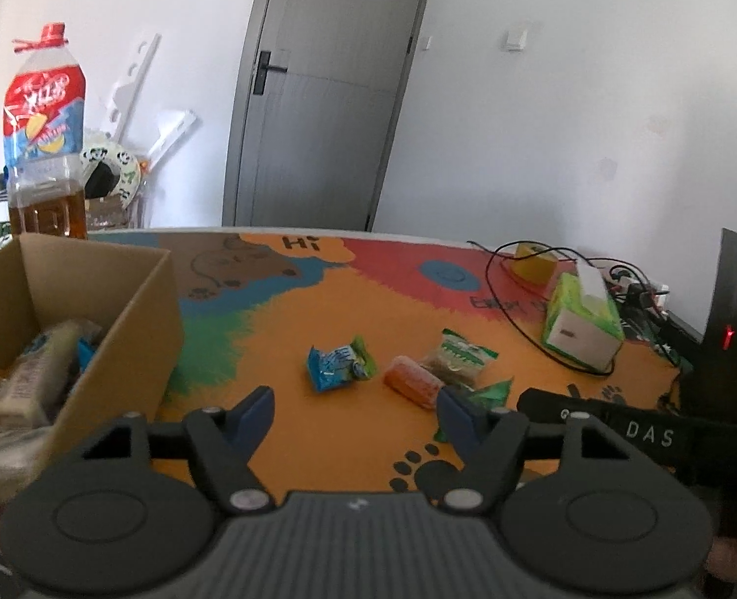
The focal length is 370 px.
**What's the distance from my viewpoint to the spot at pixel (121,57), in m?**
1.146

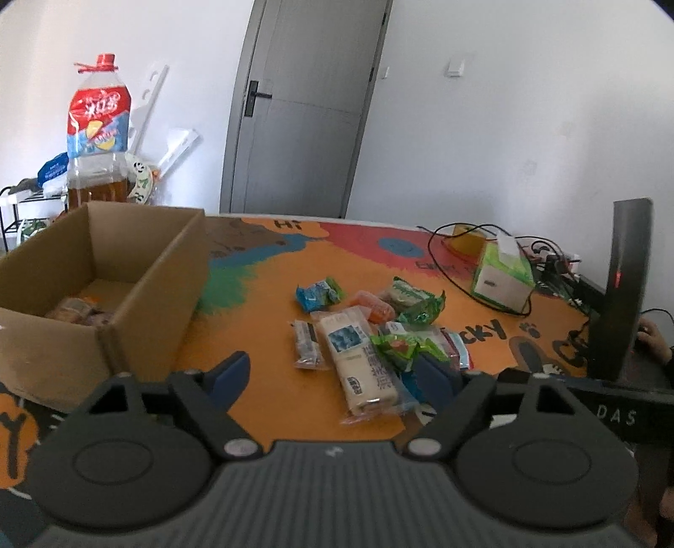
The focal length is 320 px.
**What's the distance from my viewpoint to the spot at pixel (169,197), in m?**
1.725

